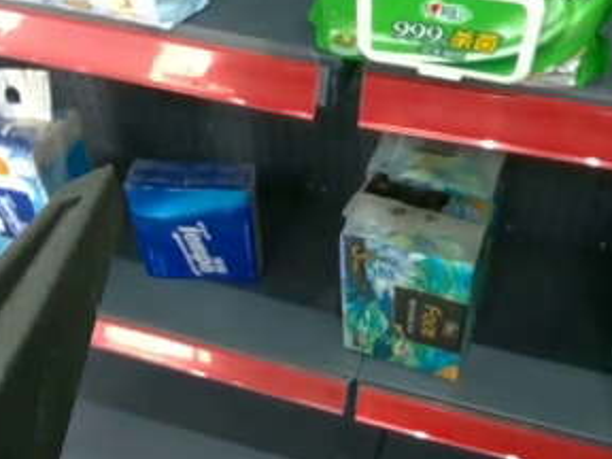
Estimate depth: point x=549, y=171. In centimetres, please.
Around 84.8 centimetres.
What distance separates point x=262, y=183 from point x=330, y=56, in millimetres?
Around 520 millimetres.
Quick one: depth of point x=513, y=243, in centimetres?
I'd say 90.1 centimetres.
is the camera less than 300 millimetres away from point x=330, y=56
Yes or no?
no
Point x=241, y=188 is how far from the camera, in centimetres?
It's 78.2 centimetres away.
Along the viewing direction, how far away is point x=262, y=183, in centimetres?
Depth: 100.4 centimetres.
